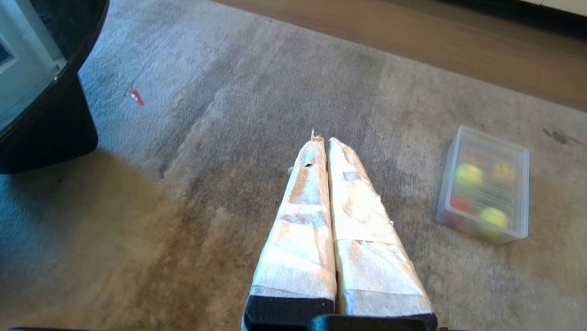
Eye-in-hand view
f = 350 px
**what's the real distance the point at [416, 72] to the point at [123, 212]**
around 37.2 in

**Which of the point at [362, 22] and the point at [123, 212] is the camera farther from?**
the point at [362, 22]

**Checking: how far is the point at [413, 90] from my camera right now?**
around 42.0 in

**Depth estimate for the point at [416, 72], please.**
around 44.1 in

